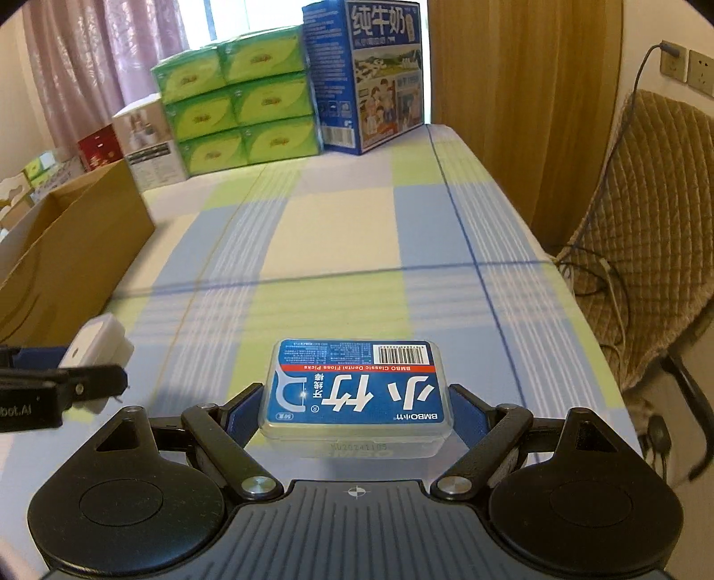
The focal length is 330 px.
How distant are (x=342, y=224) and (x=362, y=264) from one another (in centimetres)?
7.9

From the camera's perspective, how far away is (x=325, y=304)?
0.30 m

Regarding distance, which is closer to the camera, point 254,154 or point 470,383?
point 470,383

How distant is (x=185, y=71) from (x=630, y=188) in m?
0.90

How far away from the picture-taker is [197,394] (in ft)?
0.81

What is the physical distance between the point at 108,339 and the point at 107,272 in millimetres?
256

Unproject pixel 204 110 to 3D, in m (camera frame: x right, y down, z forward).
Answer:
(-0.260, -0.340, 0.458)

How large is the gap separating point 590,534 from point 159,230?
1.804 feet

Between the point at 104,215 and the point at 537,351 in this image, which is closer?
the point at 537,351

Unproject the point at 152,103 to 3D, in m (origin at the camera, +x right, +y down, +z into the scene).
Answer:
(-0.363, -0.366, 0.428)

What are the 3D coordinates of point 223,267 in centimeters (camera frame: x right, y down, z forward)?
(-14.9, -4.6, 35.5)

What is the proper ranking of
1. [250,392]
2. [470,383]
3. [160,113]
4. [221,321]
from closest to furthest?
[250,392] → [470,383] → [221,321] → [160,113]

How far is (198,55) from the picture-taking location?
1.232 feet

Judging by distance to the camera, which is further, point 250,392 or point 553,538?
point 250,392

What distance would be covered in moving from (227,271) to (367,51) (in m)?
0.40

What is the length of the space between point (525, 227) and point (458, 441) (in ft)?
0.92

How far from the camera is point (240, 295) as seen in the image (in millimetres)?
322

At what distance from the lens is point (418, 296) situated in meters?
0.30

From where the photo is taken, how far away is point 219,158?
535mm

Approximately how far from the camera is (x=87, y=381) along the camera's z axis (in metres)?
0.13

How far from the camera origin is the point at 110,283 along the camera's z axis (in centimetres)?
34.6

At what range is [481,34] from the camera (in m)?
0.46

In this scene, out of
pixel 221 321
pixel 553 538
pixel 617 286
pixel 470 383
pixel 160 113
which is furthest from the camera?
pixel 617 286
